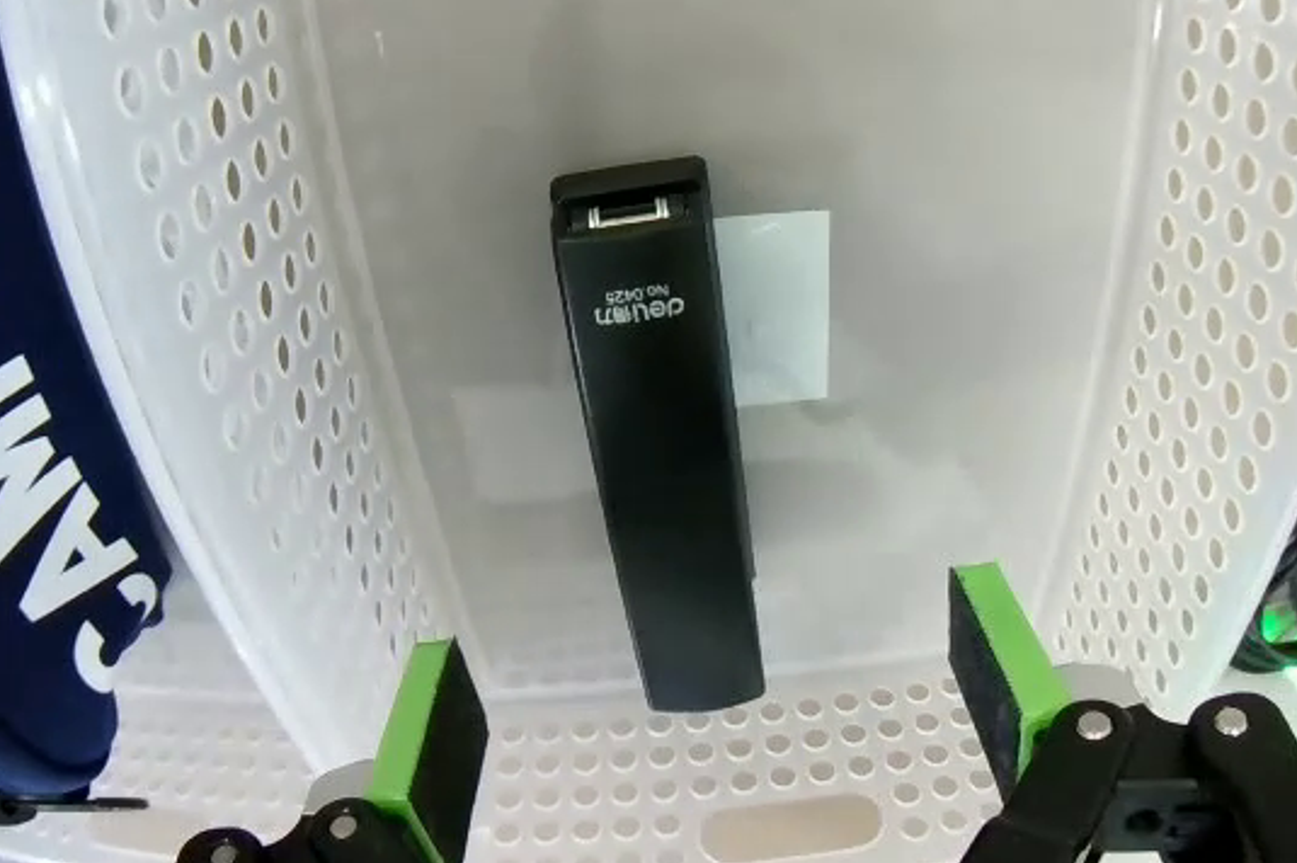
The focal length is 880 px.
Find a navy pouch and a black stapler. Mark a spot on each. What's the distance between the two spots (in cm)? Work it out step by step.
Navy pouch: at (6, 507), depth ~ 16.0 cm
Black stapler: at (655, 439), depth ~ 16.6 cm
Difference across the image ~ 15.4 cm
Depth difference = 16.6 - 16.0 = 0.6 cm
Total distance = sqrt(difference across the image**2 + depth difference**2) = sqrt(15.4**2 + 0.6**2) = 15.4 cm
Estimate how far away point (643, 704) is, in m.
0.268
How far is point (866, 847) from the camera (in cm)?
22.6
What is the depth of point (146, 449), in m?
0.124
